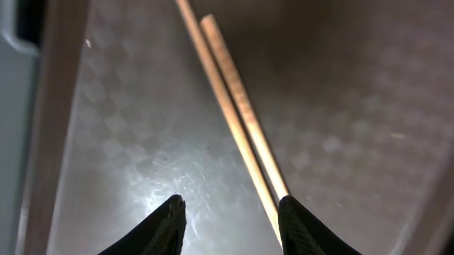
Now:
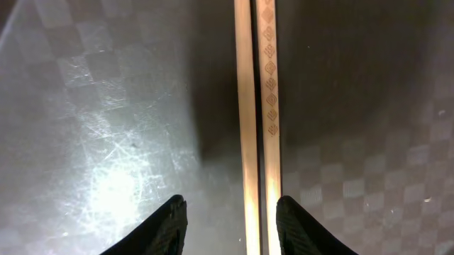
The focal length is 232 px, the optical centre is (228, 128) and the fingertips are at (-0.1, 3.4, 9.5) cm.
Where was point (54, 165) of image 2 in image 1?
[119, 186]
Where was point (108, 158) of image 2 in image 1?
[151, 172]
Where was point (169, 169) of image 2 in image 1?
[192, 168]
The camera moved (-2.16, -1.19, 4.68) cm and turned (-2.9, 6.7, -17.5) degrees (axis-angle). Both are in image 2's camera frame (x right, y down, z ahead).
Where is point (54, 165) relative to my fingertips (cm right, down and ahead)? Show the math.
Match in image 1: (119, 186)
Lens distortion: small
With the camera's turn undone = (119, 186) rotated by (2.9, -6.7, 17.5) degrees = (73, 136)
Shift in y = 136 - 165 = -29 px
Pixels from centre = 136 - 128 = 8 px
Depth = (focal length * move down - pixels from centre * move ahead) / shift = (232 * (-1.19) - 8 * 4.68) / (-29) = (-276.08 - 37.44) / (-29) = -313.52 / (-29) = 10.8 cm
Right of the camera ~ -8.3 cm
Down from the camera ~ 1.8 cm
Offset = (right, down, depth) - fingertips = (-8.3, 1.8, 10.8) - (-0.1, 3.4, 9.5) = (-8.2, -1.6, 1.3) cm
Would closing now pinch that exact spot? no
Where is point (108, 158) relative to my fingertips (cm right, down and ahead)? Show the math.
Match in image 1: (151, 172)
Lens distortion: small
With the camera's turn undone = (151, 172) rotated by (2.9, -6.7, 17.5) degrees = (112, 132)
Shift in y = 132 - 158 = -26 px
Pixels from centre = 132 - 128 = 4 px
Depth = (focal length * move down - pixels from centre * move ahead) / shift = (232 * (-1.19) - 4 * 4.68) / (-26) = (-276.08 - 18.72) / (-26) = -294.8 / (-26) = 11.3 cm
Right of the camera = (x - centre x) * depth / focal length = (108 - 228) * 11.3 / 232 = -5.8 cm
Down from the camera = (y - centre y) * depth / focal length = (158 - 128) * 11.3 / 232 = 1.5 cm
Offset = (right, down, depth) - fingertips = (-5.8, 1.5, 11.3) - (-0.1, 3.4, 9.5) = (-5.7, -1.9, 1.8) cm
Would closing now pinch that exact spot? no
